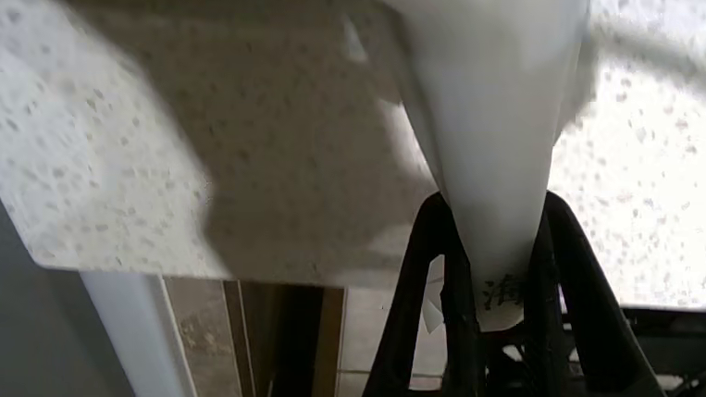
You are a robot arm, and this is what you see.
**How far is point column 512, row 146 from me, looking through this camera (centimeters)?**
9.5

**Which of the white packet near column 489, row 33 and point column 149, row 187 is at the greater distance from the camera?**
point column 149, row 187

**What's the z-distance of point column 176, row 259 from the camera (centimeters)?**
24.2

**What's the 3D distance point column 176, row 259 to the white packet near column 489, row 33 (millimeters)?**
186

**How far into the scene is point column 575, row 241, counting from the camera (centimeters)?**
10.9

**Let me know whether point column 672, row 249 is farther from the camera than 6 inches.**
Yes.

